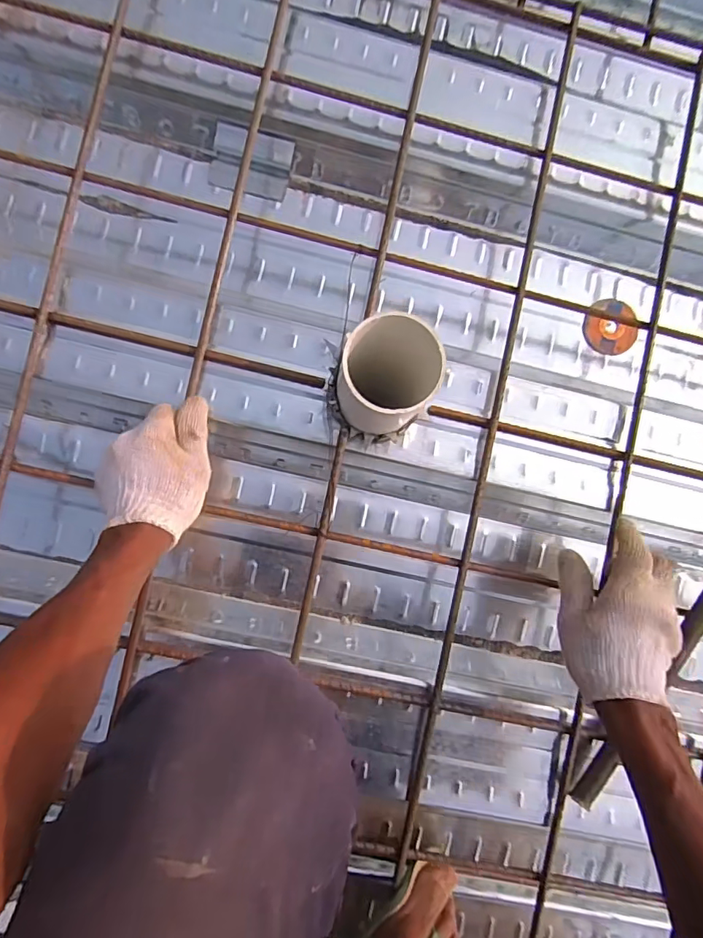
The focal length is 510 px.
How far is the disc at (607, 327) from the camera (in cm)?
60.2
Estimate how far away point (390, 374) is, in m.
0.430
